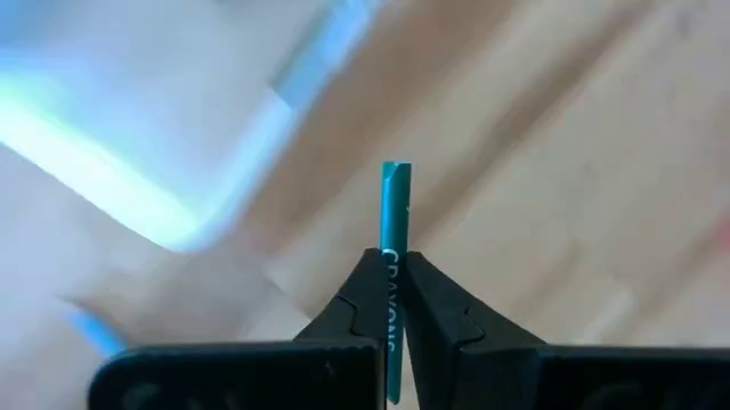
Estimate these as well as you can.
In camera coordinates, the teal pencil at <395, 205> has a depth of 9.6 centimeters.
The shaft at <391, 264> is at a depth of 9.6 centimeters.
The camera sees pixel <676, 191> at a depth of 17.0 centimeters.
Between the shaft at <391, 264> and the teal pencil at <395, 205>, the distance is 1.5 centimeters.
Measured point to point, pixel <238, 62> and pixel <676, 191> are 21.5 centimeters apart.
